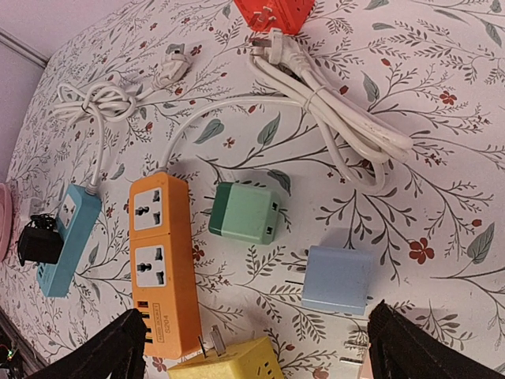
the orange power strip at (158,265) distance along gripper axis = 9.4 cm
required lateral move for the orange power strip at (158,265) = Left
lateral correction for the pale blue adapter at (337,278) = Right
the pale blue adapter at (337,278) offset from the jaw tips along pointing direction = 5.3 cm
